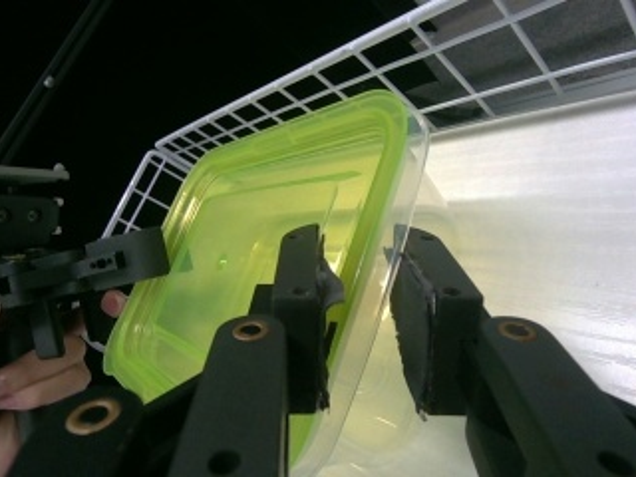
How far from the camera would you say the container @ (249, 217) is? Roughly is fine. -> About 19 cm from the camera.
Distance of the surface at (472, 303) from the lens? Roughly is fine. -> It's about 7 cm away.
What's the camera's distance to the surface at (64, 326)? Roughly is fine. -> 23 cm, roughly.
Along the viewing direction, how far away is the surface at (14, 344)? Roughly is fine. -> It's 24 cm away.
